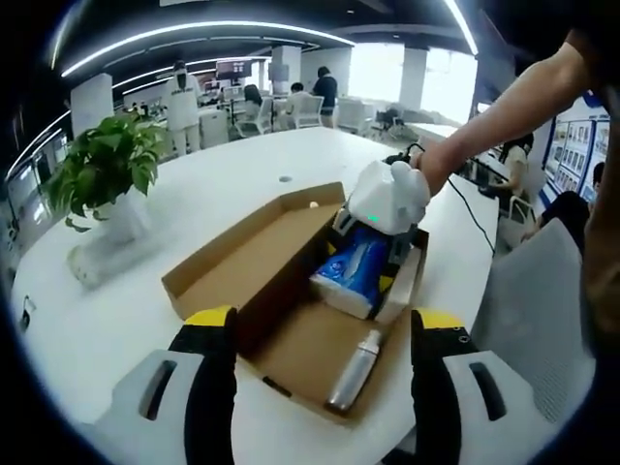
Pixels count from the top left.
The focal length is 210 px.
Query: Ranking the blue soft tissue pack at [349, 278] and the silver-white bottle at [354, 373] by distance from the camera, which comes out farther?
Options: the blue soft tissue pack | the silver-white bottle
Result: the blue soft tissue pack
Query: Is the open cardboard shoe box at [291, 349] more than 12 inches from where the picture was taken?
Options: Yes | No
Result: No
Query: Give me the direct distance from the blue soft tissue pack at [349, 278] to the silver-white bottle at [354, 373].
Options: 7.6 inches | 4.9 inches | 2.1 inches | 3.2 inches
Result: 4.9 inches
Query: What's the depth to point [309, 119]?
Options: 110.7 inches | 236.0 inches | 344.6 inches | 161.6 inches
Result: 110.7 inches
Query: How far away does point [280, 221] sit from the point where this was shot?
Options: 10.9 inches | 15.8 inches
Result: 15.8 inches
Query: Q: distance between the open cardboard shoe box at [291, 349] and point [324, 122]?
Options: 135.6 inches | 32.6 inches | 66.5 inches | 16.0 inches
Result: 135.6 inches
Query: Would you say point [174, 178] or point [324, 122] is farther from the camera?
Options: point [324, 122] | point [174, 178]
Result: point [324, 122]
